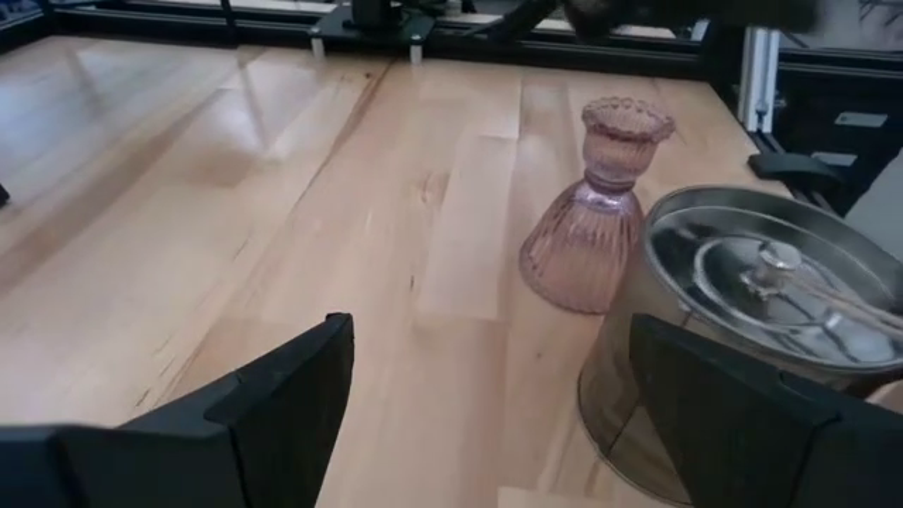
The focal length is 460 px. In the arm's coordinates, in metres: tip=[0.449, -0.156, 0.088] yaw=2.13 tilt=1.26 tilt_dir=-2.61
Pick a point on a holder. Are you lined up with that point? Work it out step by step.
Holder: pixel (593, 212)
Going straight down, the gripper lands at: (465, 503)
Error right in the image ≈ 0.060 m
Error up in the image ≈ 0.112 m
Image right, in the arm's axes = (cos(yaw), sin(yaw)) = (cos(2.13), sin(2.13)) = (-0.531, 0.848)
Image up, in the arm's axes = (-sin(yaw), cos(yaw)) = (-0.848, -0.531)
Move = error right * image right + error up * image up = 0.060 * (-0.531, 0.848) + 0.112 * (-0.848, -0.531) = (-0.127, -0.009) m
New position = tip + move = (0.449, -0.156) + (-0.127, -0.009) = (0.322, -0.165) m
Length of the move = sqrt((-0.127)^2 + (-0.009)^2) = 0.127 m
Lined up (within 0.02 m)? 0.127 >= 0.02, so no
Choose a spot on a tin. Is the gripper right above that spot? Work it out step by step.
Tin: pixel (748, 325)
Going straight down, the gripper lands at: (465, 503)
Error right in the image ≈ 0.071 m
Error up in the image ≈ 0.012 m
Image right, in the arm's axes = (cos(yaw), sin(yaw)) = (cos(2.13), sin(2.13)) = (-0.531, 0.848)
Image up, in the arm's axes = (-sin(yaw), cos(yaw)) = (-0.848, -0.531)
Move = error right * image right + error up * image up = 0.071 * (-0.531, 0.848) + 0.012 * (-0.848, -0.531) = (-0.048, 0.054) m
New position = tip + move = (0.449, -0.156) + (-0.048, 0.054) = (0.401, -0.102) m
Length of the move = sqrt((-0.048)^2 + 0.054^2) = 0.072 m
Lined up (within 0.02 m)? 0.072 >= 0.02, so no
